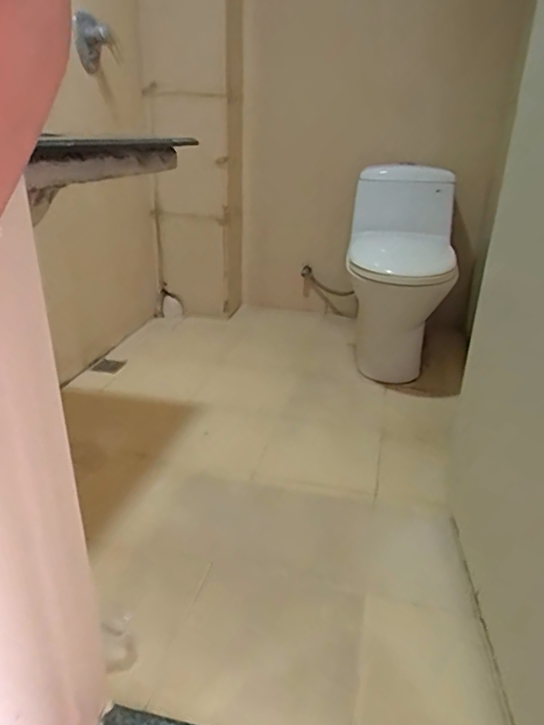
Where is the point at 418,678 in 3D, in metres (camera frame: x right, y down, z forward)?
(0.228, 0.495, 0.816)

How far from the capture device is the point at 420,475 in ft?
4.220

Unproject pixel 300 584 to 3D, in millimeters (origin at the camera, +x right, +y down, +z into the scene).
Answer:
(54, 421, 987)

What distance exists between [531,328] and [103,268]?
5.402 feet

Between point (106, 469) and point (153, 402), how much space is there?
1.087 ft

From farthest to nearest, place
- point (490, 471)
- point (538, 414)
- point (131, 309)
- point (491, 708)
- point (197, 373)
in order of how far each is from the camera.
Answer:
1. point (131, 309)
2. point (197, 373)
3. point (490, 471)
4. point (538, 414)
5. point (491, 708)

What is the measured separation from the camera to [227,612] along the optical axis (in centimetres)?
91.3

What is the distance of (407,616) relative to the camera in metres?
0.924

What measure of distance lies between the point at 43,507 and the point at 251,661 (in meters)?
0.477

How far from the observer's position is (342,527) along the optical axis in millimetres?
1146

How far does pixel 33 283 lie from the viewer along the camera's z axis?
477mm

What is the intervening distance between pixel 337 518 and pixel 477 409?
1.405 feet

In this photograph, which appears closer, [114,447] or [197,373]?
[114,447]

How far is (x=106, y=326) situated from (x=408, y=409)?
1.245 m

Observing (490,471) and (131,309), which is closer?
(490,471)

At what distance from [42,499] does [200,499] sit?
28.10 inches

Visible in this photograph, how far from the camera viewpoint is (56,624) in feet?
1.941

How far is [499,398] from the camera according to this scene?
3.886ft

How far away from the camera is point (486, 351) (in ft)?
3.664

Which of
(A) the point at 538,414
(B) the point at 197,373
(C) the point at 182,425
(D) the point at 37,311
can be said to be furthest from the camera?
(B) the point at 197,373

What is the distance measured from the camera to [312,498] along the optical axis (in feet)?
4.064

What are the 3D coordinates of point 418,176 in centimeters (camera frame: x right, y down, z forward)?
(51.9, -66.2, 185.1)

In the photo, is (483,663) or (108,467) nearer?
(483,663)
